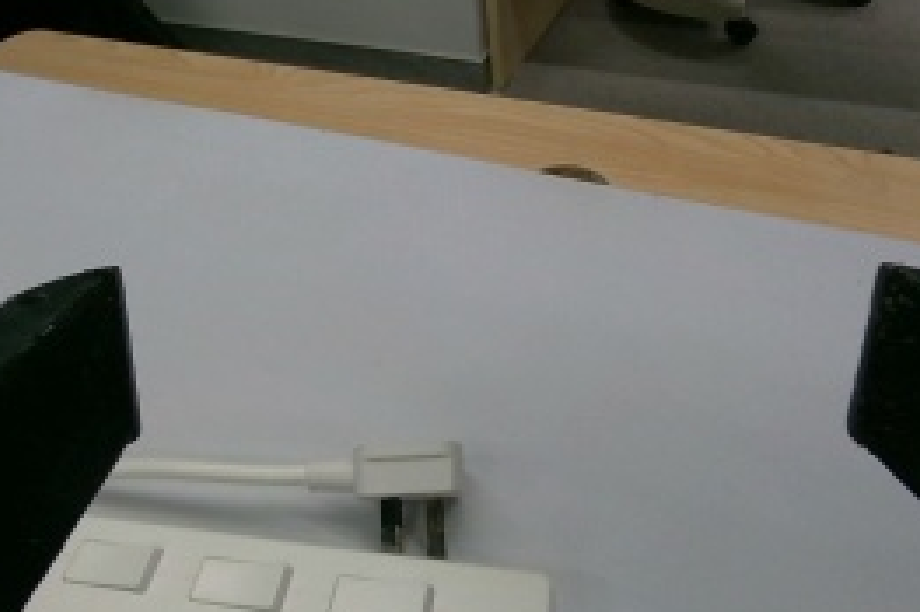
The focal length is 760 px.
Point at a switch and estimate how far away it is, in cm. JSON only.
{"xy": [379, 603], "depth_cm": 22.0}
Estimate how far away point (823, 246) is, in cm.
34.2
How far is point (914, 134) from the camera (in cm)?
135.2
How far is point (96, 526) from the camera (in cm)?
24.9
